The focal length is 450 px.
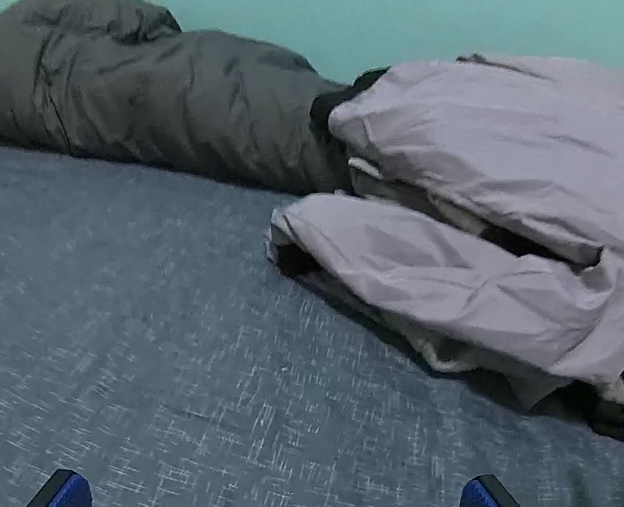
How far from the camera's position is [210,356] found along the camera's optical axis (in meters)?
0.335

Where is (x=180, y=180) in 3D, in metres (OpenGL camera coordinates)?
(-0.175, 0.104, -0.584)

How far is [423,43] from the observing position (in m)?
0.842

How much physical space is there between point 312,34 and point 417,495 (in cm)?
86.2

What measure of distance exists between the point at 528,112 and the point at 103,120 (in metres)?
0.533

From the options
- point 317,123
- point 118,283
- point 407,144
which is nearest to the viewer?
point 118,283

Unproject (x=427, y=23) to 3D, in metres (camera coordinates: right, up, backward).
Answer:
(0.242, 0.486, -0.823)

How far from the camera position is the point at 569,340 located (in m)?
0.352

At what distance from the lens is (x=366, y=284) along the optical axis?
0.403 metres

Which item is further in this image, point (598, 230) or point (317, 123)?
point (317, 123)

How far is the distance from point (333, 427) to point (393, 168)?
0.305 m

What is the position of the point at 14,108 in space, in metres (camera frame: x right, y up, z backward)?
(-0.424, 0.239, -0.531)

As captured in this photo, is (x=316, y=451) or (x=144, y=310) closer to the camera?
(x=316, y=451)

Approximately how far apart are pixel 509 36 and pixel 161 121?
72.5 centimetres

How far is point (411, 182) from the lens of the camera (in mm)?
493

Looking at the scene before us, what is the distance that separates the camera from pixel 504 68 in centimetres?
50.8

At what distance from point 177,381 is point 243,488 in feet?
0.318

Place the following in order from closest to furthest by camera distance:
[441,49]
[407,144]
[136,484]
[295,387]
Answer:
[136,484] < [295,387] < [407,144] < [441,49]

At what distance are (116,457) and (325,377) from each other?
0.178 metres

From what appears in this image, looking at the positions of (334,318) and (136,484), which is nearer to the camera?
(136,484)

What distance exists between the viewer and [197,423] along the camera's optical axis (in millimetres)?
278

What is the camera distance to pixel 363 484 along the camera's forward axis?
27.3 cm

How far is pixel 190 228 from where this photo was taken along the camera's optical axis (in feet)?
1.606
